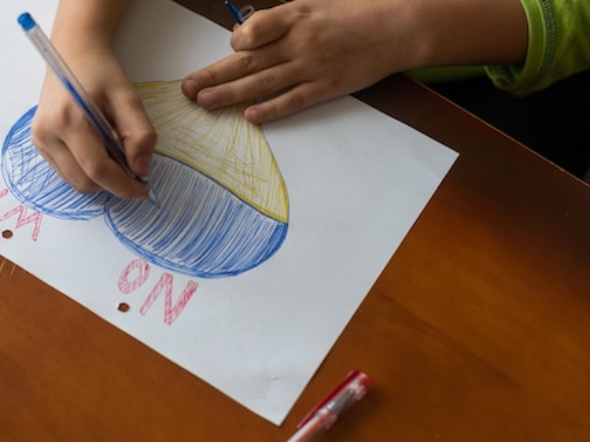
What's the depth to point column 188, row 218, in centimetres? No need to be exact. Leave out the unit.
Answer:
65
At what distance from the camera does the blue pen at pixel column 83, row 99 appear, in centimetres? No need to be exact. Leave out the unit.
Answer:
63
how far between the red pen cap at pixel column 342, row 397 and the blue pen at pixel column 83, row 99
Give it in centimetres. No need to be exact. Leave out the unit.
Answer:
21
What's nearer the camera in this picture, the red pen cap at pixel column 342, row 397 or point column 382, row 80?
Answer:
red pen cap at pixel column 342, row 397
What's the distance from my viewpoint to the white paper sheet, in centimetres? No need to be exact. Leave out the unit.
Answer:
64
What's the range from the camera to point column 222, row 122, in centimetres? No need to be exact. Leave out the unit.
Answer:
69
